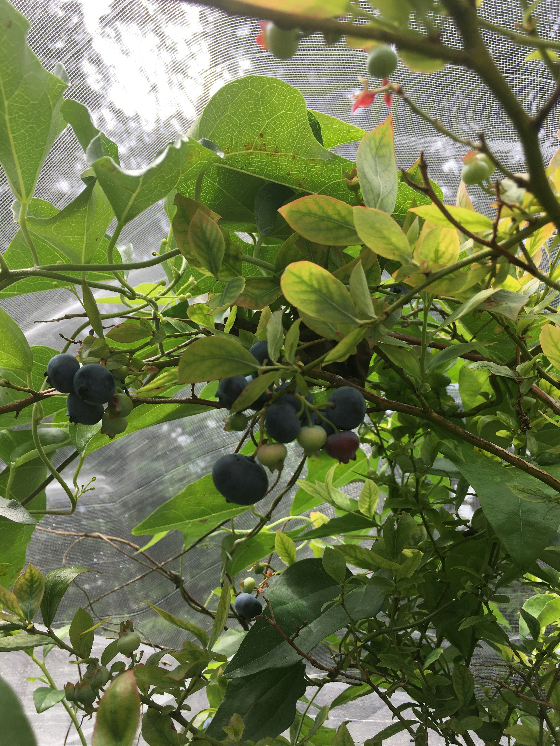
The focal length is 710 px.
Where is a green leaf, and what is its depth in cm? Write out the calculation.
Pixel: (298, 609)
Edges: (225, 672), (369, 585)
Size in the image = sqrt((369 - 225)**2 + (672 - 585)**2) = 168 px
True size ~ 6.2 cm
Distance = focal length * true size / size in the image = 710 * 6.2 / 168 = 26.2 cm
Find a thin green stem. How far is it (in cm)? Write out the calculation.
Pixel: (27, 233)
Edges: (21, 203), (36, 266)
Size in the image = sqrt((36 - 21)**2 + (266 - 203)**2) = 65 px
True size ~ 2.0 cm
Distance = focal length * true size / size in the image = 710 * 2.0 / 65 = 21.8 cm
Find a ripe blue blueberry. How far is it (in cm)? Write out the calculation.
Pixel: (240, 479)
Edges: (215, 463), (264, 495)
Size in the image = sqrt((264 - 215)**2 + (495 - 463)**2) = 59 px
True size ~ 1.6 cm
Distance = focal length * true size / size in the image = 710 * 1.6 / 59 = 19.3 cm
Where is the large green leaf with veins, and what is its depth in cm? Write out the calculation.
Pixel: (272, 136)
Edges: (213, 96), (349, 193)
Size in the image = sqrt((349 - 213)**2 + (193 - 96)**2) = 167 px
True size ~ 5.9 cm
Distance = focal length * true size / size in the image = 710 * 5.9 / 167 = 25.1 cm
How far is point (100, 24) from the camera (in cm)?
33.6
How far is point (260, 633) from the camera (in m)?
0.254
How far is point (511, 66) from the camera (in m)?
0.339
